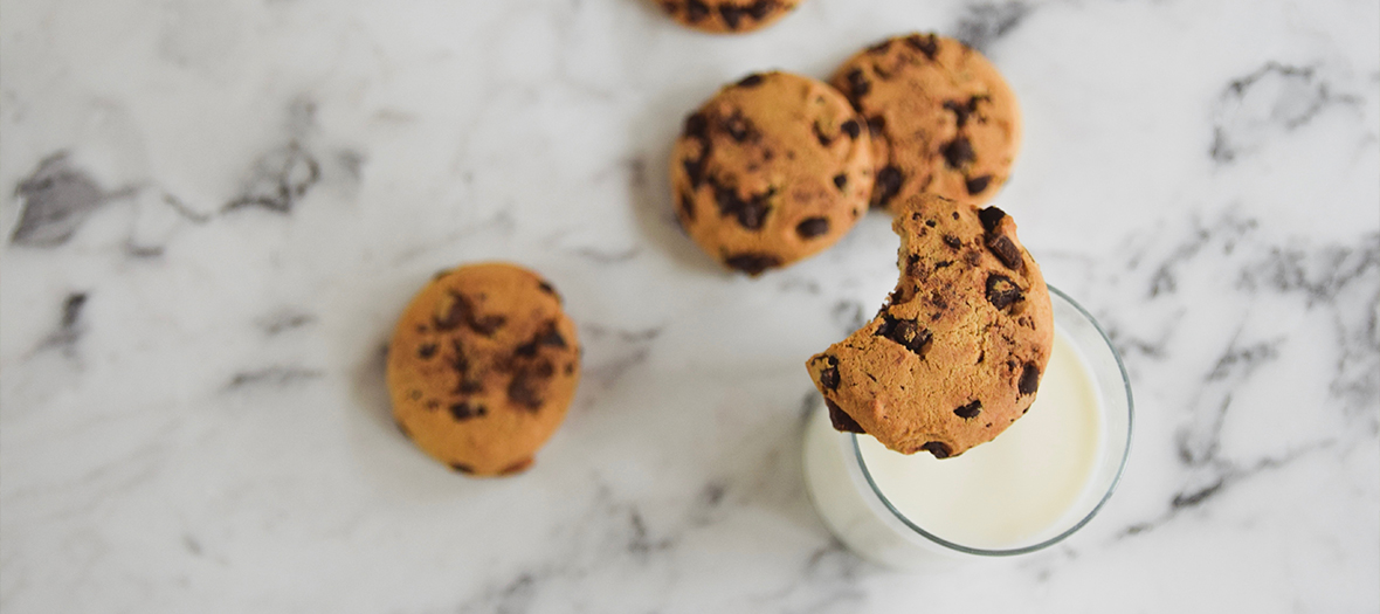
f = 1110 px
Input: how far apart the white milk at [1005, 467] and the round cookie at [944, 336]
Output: 6.1 cm
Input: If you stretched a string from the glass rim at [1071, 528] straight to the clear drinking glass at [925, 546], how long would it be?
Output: 4.1 cm
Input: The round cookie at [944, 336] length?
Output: 6.3 cm
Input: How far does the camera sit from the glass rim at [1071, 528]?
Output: 30.1 cm
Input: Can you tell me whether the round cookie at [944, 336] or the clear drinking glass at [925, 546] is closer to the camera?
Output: the round cookie
